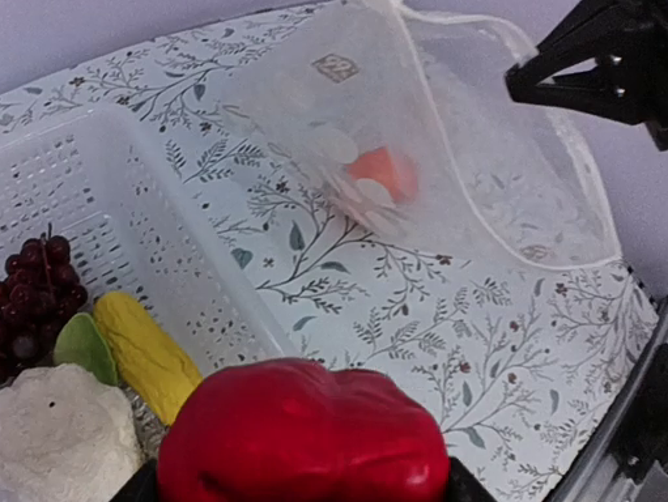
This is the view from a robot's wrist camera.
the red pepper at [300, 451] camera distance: 74 millimeters.
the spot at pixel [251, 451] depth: 73 millimeters.
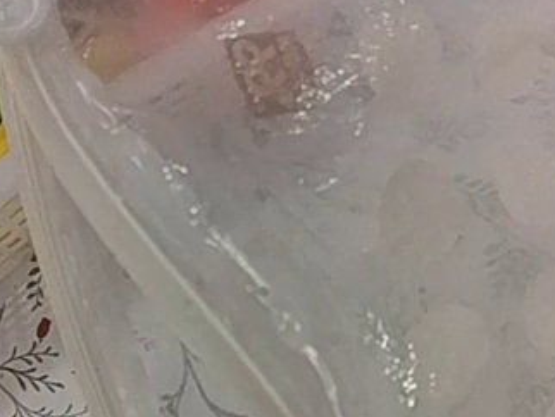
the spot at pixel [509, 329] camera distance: 232 millimeters.
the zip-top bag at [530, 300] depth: 237 millimeters.
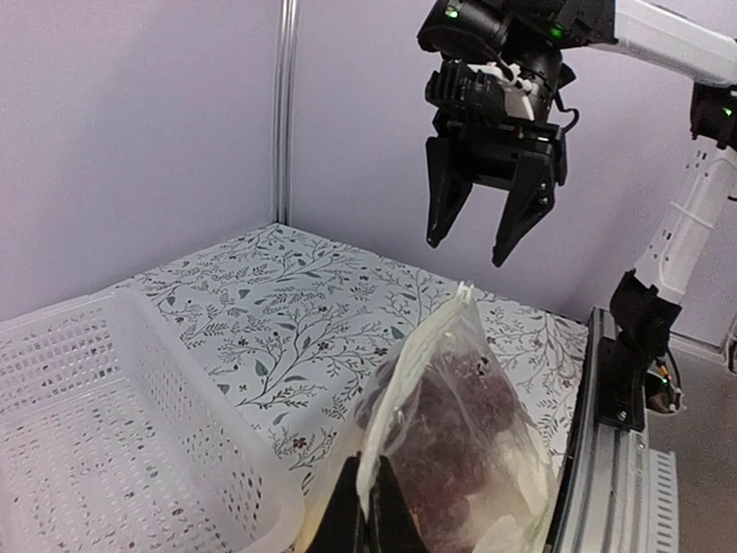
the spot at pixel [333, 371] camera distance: 458 millimeters.
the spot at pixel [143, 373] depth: 384 millimeters.
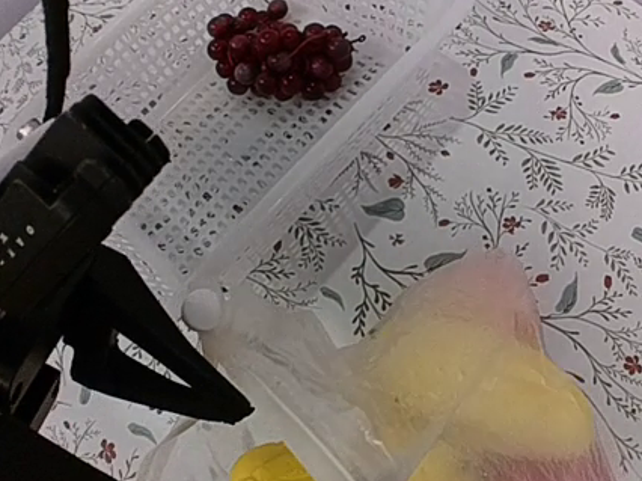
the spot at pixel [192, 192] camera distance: 436 millimeters.
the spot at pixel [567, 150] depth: 376 millimeters.
